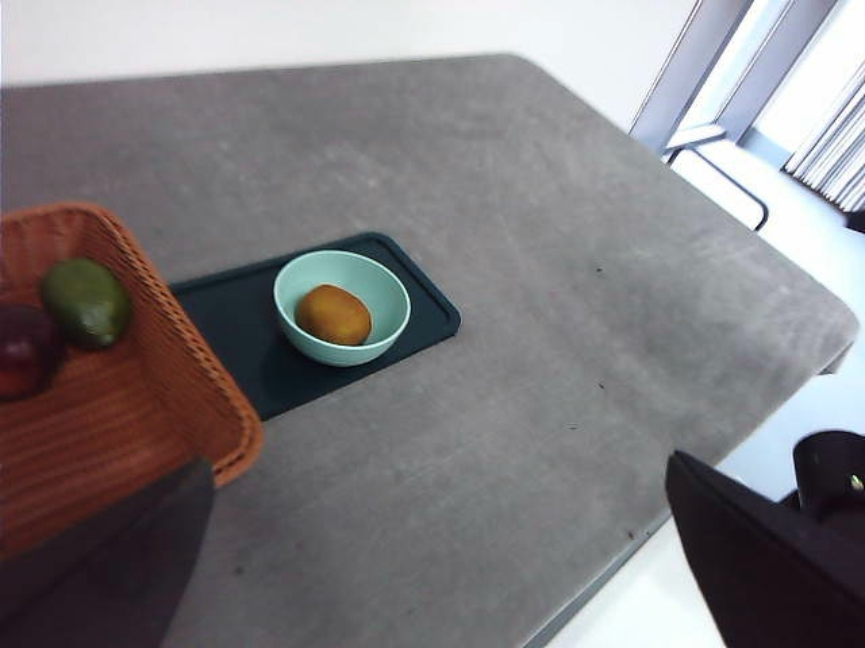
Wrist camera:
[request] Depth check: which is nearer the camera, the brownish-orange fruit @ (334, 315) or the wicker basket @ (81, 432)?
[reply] the wicker basket
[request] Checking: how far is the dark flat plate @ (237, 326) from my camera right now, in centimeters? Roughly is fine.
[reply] Approximately 56 cm.
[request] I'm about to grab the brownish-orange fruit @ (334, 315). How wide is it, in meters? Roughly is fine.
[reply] That'd be about 0.07 m.
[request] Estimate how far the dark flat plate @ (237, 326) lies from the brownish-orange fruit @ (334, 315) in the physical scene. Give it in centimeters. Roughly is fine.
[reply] The distance is about 9 cm.
